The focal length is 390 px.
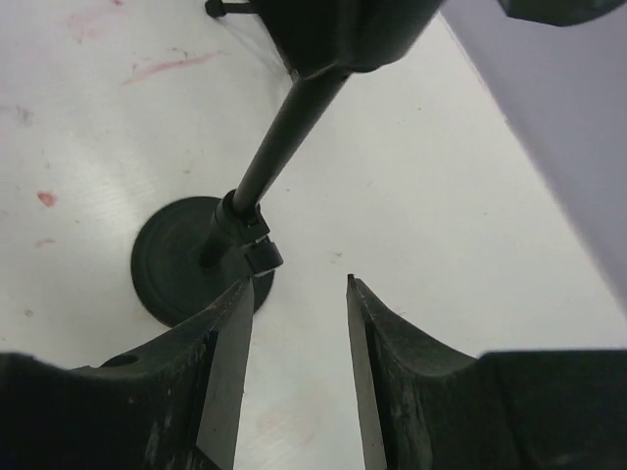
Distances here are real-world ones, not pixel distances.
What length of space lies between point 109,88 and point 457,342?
0.411 metres

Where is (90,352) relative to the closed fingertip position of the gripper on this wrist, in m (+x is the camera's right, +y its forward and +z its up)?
(-0.156, 0.124, -0.063)

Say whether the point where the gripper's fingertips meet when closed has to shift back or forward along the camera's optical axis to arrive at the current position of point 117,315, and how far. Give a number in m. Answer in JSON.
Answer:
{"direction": "forward", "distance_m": 0.137}

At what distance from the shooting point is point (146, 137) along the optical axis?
13.22 inches

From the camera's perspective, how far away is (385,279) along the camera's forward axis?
386mm

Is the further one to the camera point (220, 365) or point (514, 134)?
point (514, 134)

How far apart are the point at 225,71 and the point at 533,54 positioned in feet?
1.302

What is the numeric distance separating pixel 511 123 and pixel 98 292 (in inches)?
21.82

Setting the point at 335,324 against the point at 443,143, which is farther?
the point at 443,143

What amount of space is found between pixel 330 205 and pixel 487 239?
20.6 centimetres

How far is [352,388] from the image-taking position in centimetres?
33.9

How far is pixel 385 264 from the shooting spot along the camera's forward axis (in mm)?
391

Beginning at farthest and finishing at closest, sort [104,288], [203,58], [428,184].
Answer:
1. [428,184]
2. [203,58]
3. [104,288]

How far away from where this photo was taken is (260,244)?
0.633ft

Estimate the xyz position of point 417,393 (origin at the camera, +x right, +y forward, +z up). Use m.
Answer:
(0.013, 0.051, -0.021)

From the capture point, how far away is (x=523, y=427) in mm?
32

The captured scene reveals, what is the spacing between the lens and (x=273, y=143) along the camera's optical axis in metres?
0.129

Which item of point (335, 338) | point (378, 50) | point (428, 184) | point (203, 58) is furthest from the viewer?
point (428, 184)

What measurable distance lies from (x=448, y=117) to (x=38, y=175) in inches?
17.73

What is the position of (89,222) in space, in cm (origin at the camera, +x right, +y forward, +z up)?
(-17.7, 29.8, 1.1)

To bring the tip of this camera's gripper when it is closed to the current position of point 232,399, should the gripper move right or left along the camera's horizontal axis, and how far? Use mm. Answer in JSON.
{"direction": "left", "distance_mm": 18}

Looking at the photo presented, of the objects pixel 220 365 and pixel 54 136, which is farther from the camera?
pixel 54 136

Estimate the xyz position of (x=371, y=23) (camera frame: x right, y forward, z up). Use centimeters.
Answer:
(1.0, 7.1, 4.0)

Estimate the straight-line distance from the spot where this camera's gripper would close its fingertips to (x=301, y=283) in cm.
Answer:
20.3

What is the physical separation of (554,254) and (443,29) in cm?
35.1

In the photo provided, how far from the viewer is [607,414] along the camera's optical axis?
0.101ft

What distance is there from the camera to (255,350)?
1.040 ft
